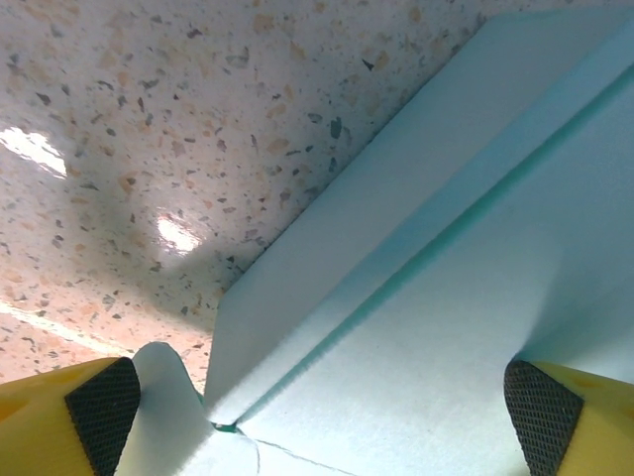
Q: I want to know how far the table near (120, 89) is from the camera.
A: 8.2 cm.
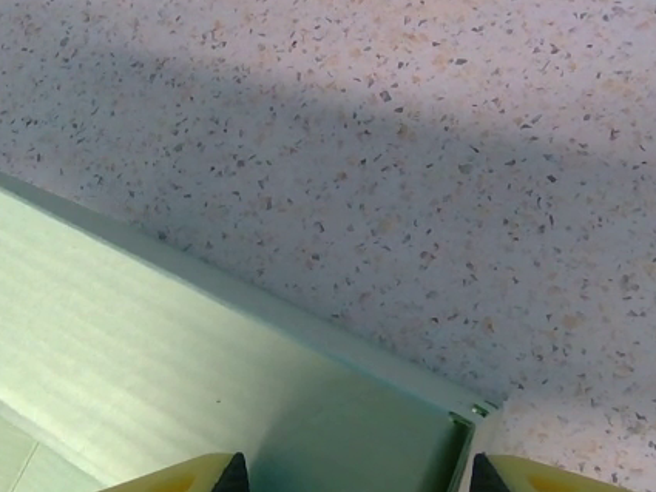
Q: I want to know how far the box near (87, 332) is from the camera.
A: 10.8 cm.
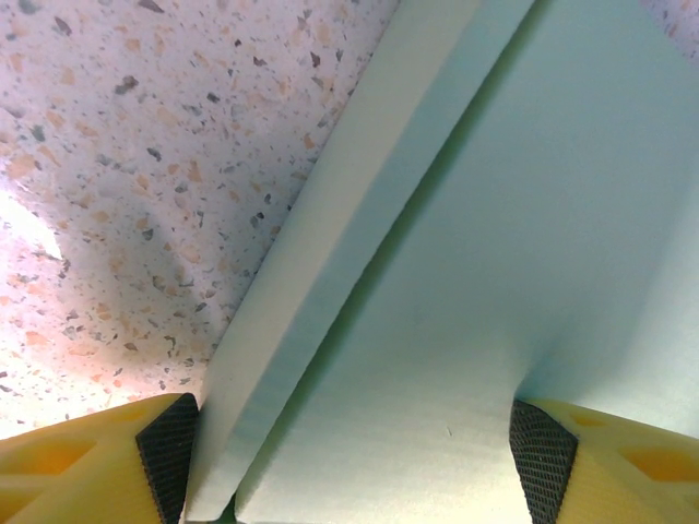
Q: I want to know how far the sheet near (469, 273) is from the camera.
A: 7.8 cm.
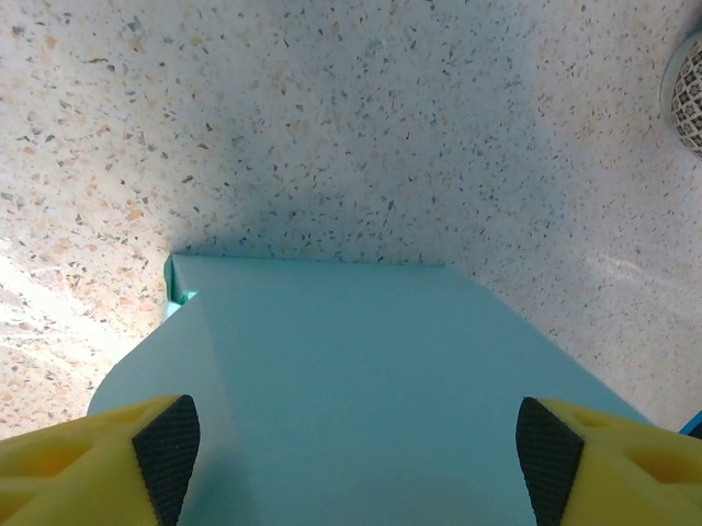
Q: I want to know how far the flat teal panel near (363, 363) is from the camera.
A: 14.5 cm.
